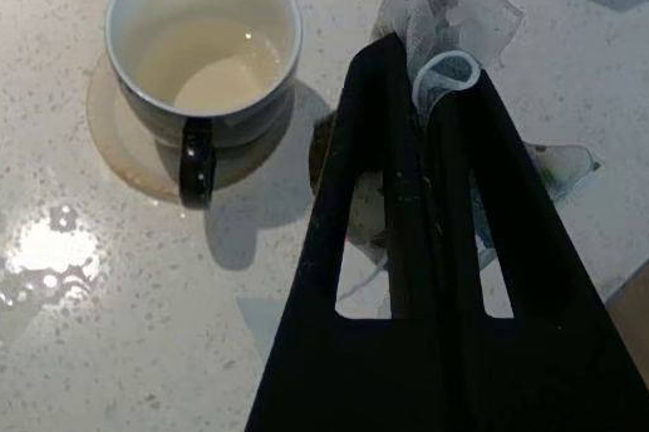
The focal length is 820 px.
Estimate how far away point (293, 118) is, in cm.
46.2
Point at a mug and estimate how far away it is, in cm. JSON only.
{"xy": [201, 18], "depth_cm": 41.1}
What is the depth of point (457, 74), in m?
0.114
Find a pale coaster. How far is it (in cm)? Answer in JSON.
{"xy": [139, 158], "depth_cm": 44.3}
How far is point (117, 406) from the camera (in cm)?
39.3
